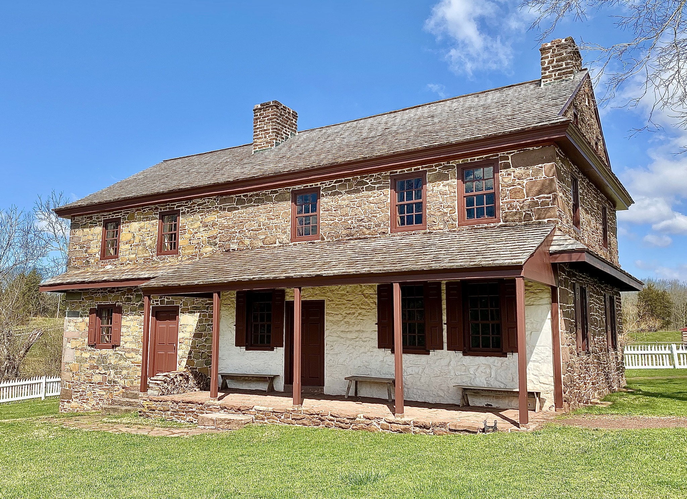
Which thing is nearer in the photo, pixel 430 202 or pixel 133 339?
pixel 430 202

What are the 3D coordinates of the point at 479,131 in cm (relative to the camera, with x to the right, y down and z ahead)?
(287, -248, 1125)

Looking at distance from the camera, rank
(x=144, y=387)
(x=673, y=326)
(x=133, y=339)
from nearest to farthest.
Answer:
1. (x=144, y=387)
2. (x=133, y=339)
3. (x=673, y=326)

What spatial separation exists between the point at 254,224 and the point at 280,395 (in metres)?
4.45

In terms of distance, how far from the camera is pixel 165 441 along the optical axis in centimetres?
882

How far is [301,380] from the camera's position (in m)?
12.8

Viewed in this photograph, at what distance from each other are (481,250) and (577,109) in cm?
493

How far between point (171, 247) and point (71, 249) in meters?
4.06

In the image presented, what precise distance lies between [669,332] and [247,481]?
38250 millimetres

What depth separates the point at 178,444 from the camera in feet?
28.1

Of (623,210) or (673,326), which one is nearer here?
(623,210)

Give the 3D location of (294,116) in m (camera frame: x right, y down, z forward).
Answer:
(-1.58, -4.25, 17.05)

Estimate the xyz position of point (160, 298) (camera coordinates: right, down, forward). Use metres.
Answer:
(-5.06, 1.37, 14.79)

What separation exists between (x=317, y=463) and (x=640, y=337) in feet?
107

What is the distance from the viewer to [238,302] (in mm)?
13609

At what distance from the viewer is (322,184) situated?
511 inches

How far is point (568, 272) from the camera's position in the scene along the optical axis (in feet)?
34.0

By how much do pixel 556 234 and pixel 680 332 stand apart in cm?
3231

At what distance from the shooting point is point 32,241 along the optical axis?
26234 millimetres

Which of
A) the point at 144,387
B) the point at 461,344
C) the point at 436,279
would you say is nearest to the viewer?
the point at 436,279

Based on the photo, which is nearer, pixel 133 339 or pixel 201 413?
pixel 201 413

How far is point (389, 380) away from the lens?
35.1ft

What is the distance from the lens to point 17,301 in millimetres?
22438
